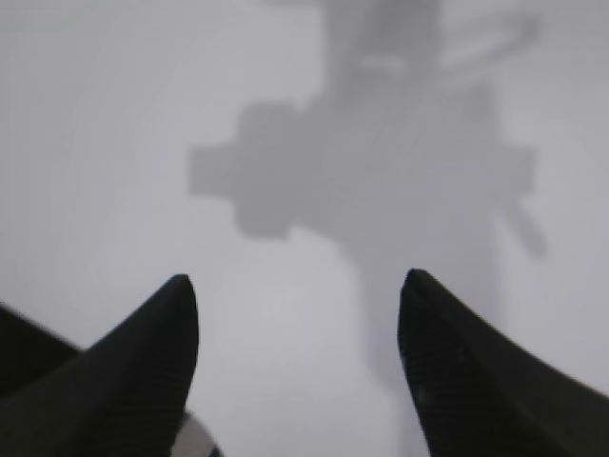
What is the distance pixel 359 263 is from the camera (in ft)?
0.549

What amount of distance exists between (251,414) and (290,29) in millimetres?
135

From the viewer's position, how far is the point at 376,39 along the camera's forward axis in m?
0.167

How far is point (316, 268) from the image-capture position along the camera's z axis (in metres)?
0.165

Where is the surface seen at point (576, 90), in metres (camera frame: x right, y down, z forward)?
(0.102, -0.045, 0.178)

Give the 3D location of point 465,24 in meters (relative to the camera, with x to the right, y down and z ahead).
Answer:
(0.058, -0.068, 0.172)

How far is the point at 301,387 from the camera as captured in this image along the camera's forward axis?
167 millimetres

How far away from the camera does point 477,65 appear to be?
173mm

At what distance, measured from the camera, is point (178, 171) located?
0.513 feet

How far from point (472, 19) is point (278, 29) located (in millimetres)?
72

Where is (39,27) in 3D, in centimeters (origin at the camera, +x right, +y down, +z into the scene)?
(-8.4, -5.8, 14.8)

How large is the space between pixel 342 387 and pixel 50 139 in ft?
0.423

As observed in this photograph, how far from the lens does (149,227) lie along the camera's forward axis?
0.511 ft

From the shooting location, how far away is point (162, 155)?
0.510 ft

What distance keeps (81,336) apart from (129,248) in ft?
0.108

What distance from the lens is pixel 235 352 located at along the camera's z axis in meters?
0.162

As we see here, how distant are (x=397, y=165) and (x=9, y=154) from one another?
0.128m

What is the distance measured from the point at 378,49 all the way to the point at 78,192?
0.113m
